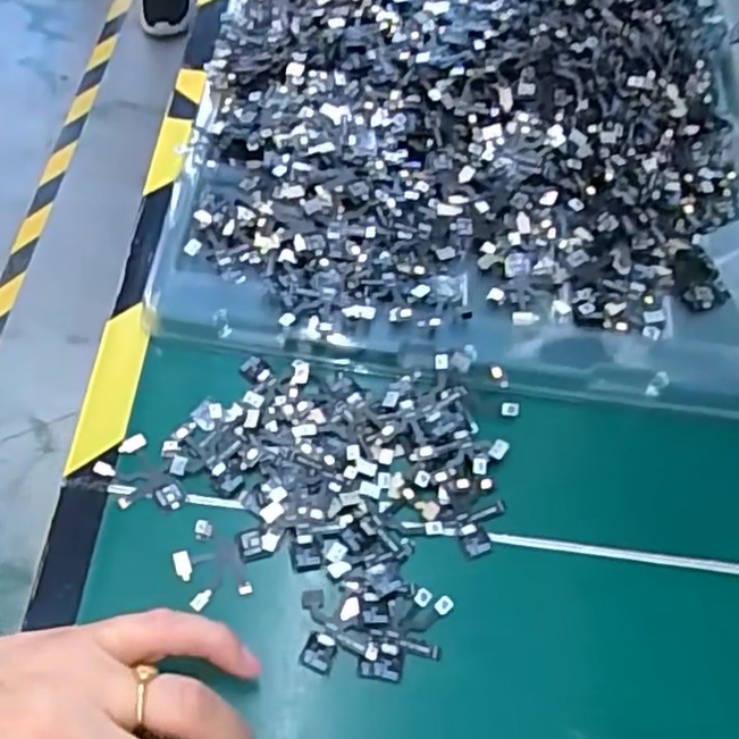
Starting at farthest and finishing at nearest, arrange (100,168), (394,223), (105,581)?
1. (100,168)
2. (394,223)
3. (105,581)

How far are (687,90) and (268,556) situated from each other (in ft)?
1.065

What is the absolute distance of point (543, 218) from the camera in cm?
37.5

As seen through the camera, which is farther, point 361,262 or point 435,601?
point 361,262

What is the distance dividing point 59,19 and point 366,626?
205.1 cm

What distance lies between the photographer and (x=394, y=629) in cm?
26.9

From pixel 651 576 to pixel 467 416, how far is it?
0.294ft

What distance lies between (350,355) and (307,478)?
2.35 inches

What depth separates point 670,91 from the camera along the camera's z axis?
1.392 feet

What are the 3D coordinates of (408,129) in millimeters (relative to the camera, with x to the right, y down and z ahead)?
(17, -114, 388)

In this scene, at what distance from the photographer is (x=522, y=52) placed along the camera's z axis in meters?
0.407

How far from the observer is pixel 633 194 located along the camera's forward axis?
381mm

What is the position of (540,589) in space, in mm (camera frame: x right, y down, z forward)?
(62, 81, 287)

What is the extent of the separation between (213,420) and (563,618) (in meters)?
0.151

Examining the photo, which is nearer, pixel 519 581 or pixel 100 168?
pixel 519 581

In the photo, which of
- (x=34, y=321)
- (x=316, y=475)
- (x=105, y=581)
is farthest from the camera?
(x=34, y=321)

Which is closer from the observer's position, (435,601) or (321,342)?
(435,601)

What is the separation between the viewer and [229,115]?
38.9 cm

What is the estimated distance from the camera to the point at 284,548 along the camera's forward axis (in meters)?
0.280

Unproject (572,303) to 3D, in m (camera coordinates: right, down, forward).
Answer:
(0.086, -0.027, 0.351)

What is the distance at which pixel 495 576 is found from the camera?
0.943ft

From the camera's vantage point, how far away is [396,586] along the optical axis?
27.7cm

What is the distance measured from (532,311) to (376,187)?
90 millimetres
